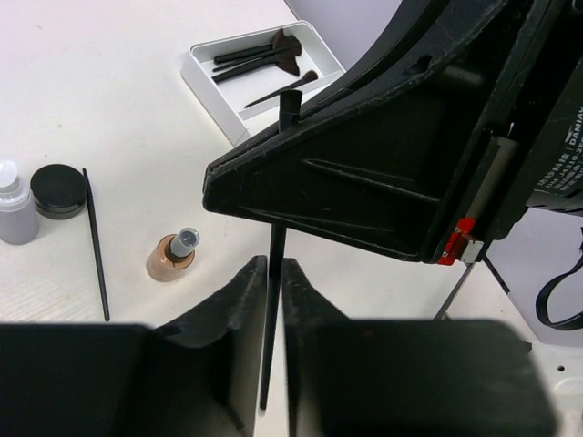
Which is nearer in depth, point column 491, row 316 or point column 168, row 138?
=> point column 168, row 138
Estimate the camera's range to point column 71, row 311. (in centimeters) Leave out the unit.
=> 32.0
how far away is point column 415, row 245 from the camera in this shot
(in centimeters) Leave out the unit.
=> 12.5
